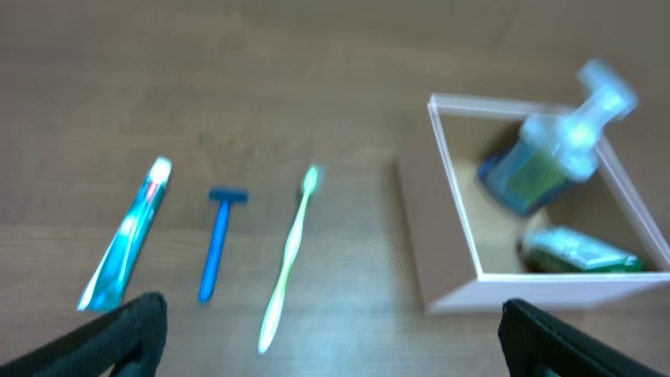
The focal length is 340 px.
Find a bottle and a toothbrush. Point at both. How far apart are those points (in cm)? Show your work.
Bottle: at (550, 162), depth ≈ 34.2 cm
Toothbrush: at (312, 178), depth ≈ 36.7 cm
Difference across the image ≈ 24.3 cm
Depth difference = 36.7 − 34.2 = 2.5 cm
Straight-line distance = √(difference across the image² + depth difference²) = √(24.3² + 2.5²) = 24.4 cm
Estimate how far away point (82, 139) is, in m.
0.366
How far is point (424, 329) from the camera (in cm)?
32.0
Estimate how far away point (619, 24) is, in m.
0.548
